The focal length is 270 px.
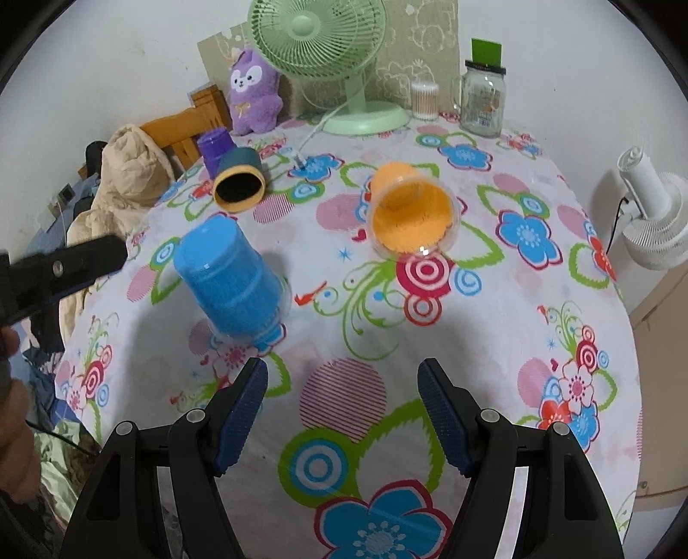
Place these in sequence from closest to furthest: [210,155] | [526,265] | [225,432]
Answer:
[225,432]
[526,265]
[210,155]

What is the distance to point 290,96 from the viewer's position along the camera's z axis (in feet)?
1.589

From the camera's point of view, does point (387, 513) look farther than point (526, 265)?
No

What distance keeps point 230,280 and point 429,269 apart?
15.5 centimetres

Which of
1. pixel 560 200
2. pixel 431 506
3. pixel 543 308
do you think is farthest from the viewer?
pixel 560 200

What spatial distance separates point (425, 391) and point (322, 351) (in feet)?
0.313

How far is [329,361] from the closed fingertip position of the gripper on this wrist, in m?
0.055

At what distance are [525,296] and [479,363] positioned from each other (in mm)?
77

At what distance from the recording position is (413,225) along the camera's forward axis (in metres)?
0.240

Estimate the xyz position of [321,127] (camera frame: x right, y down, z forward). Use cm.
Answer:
(-3.9, -31.4, 42.9)

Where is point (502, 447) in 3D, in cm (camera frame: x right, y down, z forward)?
(4.6, 4.5, 5.7)

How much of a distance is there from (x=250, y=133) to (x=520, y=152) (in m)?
0.548

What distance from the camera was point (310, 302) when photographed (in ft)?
0.697

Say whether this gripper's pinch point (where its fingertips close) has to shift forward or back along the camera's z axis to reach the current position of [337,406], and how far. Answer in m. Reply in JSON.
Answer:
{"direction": "forward", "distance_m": 0.034}

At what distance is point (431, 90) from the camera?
0.357 meters

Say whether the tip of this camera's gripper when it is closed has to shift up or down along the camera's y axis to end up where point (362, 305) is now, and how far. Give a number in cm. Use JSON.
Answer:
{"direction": "up", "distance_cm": 2.7}

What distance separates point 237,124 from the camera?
0.468 meters

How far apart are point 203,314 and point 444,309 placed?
20.9 centimetres

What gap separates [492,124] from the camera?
0.326 meters

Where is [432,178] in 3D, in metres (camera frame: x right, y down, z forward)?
(0.066, -0.085, 0.174)

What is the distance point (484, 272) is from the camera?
0.666ft

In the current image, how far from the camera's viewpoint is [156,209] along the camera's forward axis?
1.234 feet

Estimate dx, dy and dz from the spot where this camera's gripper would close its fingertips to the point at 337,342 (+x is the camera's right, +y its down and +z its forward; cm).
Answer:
(-0.5, -0.1, 6.0)

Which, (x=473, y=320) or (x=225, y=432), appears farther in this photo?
(x=473, y=320)

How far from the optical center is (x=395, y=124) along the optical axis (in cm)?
38.8

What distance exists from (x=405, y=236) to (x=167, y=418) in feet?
0.871

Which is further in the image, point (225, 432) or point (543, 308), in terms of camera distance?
point (543, 308)
